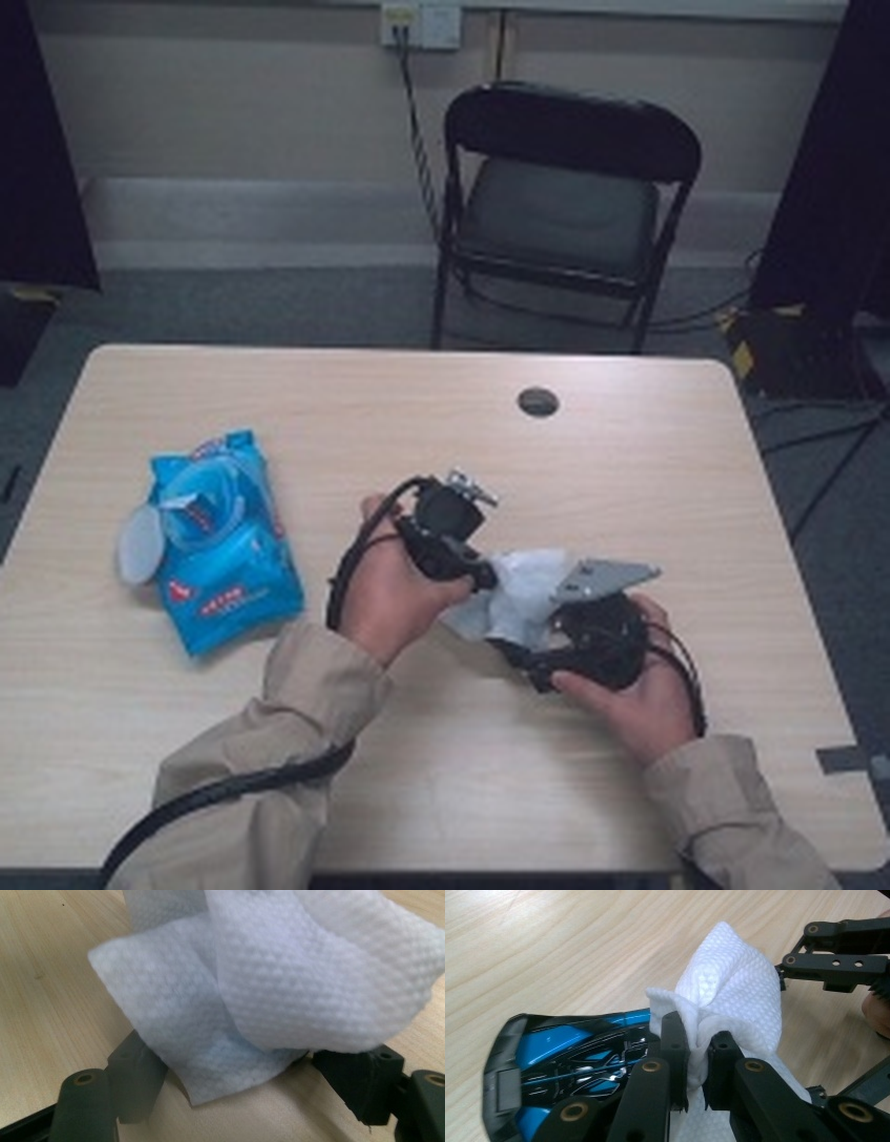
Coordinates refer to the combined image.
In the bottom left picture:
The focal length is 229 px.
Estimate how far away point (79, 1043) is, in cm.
11.0
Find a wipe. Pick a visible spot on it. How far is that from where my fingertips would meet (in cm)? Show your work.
Where the fingertips would meet: at (240, 1028), depth ≈ 11.2 cm
Wipe: at (294, 980), depth ≈ 5.9 cm
Ahead = object depth - fingertip depth = 5.9 - 11.2 = -5.3 cm
Right of the fingertips ≈ 1.0 cm
Down from the fingertips ≈ -1.6 cm
Total distance = √(ahead² + right² + down²) = √((-5.3)² + 1.0² + (-1.6)²) = 5.6 cm
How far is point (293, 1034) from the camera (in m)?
0.07
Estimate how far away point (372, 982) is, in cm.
6.0
